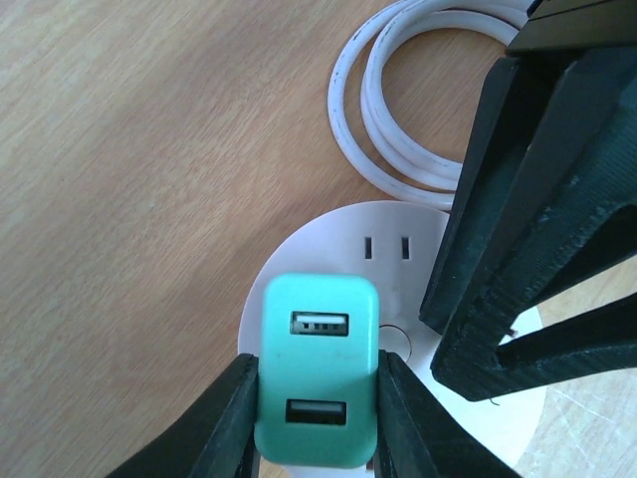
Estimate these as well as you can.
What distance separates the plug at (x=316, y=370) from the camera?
8 centimeters
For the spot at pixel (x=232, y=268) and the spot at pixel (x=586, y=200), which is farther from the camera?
The spot at pixel (x=232, y=268)
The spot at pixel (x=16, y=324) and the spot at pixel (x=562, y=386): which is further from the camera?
The spot at pixel (x=16, y=324)
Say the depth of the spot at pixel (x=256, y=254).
17 centimeters
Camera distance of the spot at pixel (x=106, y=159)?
19 centimeters
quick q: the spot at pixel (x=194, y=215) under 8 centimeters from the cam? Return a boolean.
False
